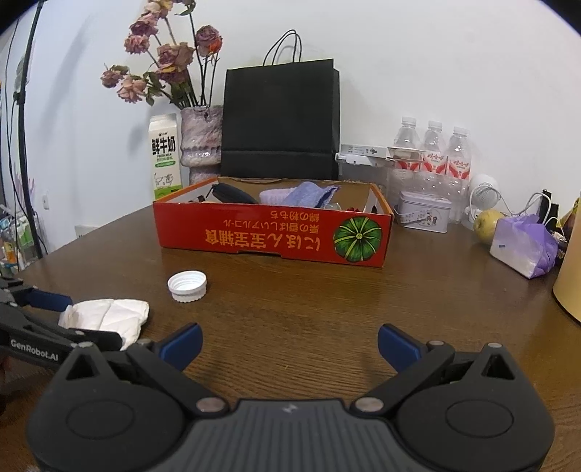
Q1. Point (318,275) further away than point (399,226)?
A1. no

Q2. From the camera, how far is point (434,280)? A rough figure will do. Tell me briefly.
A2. Looking through the camera, point (434,280) is about 30 centimeters away.

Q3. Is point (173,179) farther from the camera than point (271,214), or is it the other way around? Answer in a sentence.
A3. Of the pair point (173,179) and point (271,214), the one farther out is point (173,179).

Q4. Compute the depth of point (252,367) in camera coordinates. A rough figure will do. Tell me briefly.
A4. Judging by eye, point (252,367) is 18 centimeters from the camera.

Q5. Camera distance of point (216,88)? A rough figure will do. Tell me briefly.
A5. Point (216,88) is at a depth of 59 centimeters.

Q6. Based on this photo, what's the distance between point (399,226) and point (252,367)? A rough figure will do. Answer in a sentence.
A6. The direct distance between point (399,226) and point (252,367) works out to 41 centimeters.

